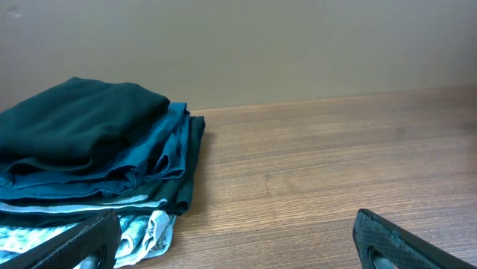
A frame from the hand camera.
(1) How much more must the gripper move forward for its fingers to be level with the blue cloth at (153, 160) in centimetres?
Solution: I'd say 18.9 centimetres.
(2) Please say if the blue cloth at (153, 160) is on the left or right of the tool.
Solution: Hmm, left.
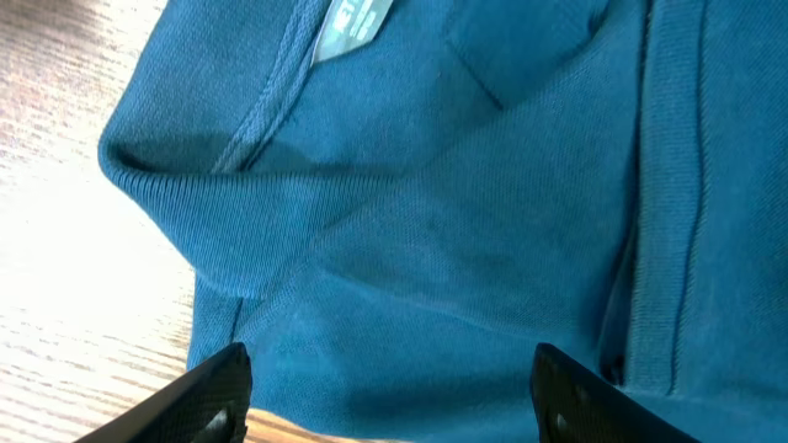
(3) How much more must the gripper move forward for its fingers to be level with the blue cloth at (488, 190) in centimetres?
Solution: I'd say 4.1 centimetres.
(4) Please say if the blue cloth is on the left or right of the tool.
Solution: Hmm, right.
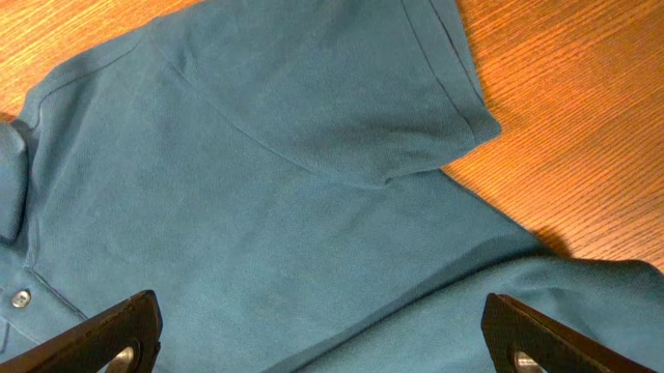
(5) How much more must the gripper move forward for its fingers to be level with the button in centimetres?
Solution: I'd say 12.5 centimetres.
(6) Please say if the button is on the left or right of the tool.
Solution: Hmm, left.
